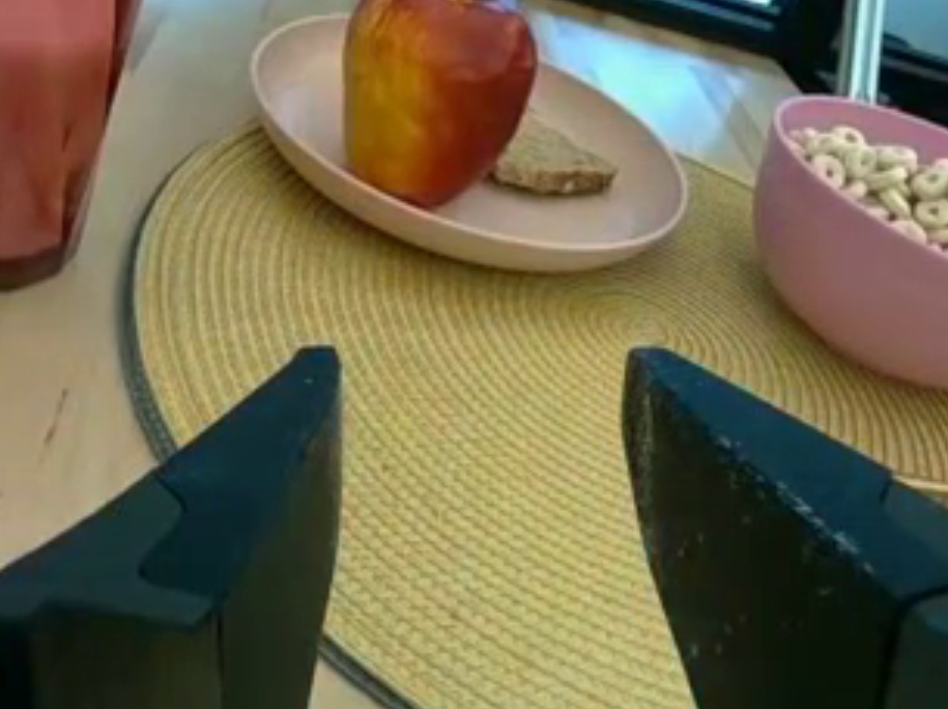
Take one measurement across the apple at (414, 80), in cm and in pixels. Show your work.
True size ≈ 7.1 cm
Opposite edges: (346, 80), (533, 80)
Size in the image = 533 − 346 = 187 px
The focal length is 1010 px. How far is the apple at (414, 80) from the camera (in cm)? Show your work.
Distance from the camera = focal length × true size ÷ size in the image = 1010 × 7.1 ÷ 187 = 38.3 cm
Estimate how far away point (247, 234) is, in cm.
37.0
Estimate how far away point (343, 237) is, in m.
0.388
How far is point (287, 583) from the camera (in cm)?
7.6
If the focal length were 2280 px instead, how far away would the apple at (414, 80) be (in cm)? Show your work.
Distance from the camera = focal length × true size ÷ size in the image = 2280 × 7.1 ÷ 187 = 86.6 cm
